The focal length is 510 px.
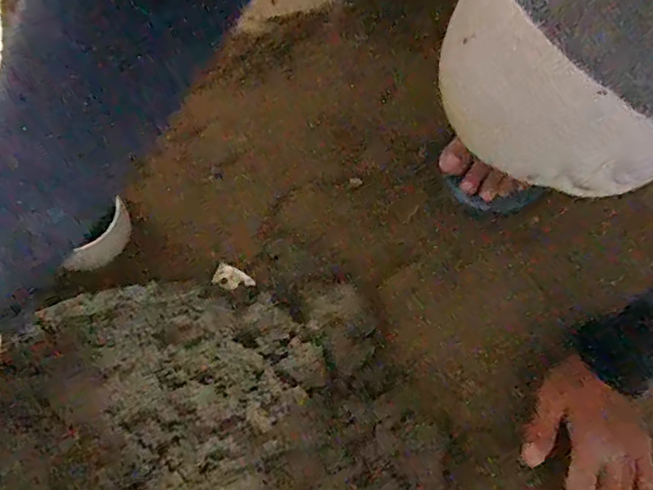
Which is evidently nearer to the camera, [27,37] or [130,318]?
[130,318]

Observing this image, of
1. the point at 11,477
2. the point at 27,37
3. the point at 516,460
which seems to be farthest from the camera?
the point at 27,37

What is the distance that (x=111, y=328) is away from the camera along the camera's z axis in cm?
48.0

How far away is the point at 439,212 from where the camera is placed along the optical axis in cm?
57.7

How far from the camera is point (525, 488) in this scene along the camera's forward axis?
18.34 inches

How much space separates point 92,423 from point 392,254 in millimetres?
339

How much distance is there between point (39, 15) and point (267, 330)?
469mm

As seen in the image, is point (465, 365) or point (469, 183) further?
point (469, 183)

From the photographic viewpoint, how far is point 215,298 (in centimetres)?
52.8

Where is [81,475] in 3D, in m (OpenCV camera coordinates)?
(-0.208, 0.196, 0.432)

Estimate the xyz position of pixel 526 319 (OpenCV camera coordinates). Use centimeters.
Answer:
(20.5, 7.6, 52.2)

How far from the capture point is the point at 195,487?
1.421 feet

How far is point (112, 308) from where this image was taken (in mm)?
483

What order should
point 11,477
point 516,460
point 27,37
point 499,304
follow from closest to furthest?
point 11,477
point 516,460
point 499,304
point 27,37

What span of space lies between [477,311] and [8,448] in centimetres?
45.2

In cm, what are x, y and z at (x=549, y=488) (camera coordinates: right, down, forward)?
(20.4, 22.2, 46.6)

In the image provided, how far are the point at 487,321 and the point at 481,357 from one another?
0.038 meters

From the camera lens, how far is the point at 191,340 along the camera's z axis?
0.490 m

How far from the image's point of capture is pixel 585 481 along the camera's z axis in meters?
0.464

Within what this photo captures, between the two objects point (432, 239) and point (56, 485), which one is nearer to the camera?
point (56, 485)

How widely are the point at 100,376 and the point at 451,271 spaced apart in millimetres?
364

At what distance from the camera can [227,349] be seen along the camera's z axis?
48.9cm

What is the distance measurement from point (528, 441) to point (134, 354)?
1.235 feet
